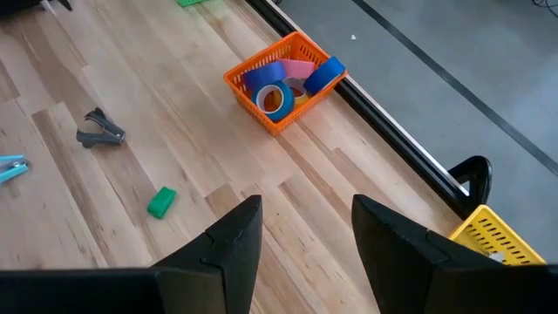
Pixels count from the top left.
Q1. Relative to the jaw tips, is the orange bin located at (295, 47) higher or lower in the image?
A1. Higher.

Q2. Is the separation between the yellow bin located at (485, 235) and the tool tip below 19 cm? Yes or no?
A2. No.

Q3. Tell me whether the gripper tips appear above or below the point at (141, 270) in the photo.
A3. Above.

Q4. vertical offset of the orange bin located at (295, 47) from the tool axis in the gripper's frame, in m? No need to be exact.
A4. Up by 0.06 m.

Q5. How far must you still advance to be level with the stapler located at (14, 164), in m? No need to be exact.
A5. 0.23 m.

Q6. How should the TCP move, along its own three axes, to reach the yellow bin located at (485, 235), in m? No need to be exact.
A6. Right by 0.25 m, then down by 0.17 m, then forward by 0.21 m.

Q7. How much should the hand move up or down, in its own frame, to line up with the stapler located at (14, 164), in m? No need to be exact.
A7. Down by 0.08 m.

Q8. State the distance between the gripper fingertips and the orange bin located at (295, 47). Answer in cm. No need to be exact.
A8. 40 cm.

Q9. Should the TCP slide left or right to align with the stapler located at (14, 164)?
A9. Left.

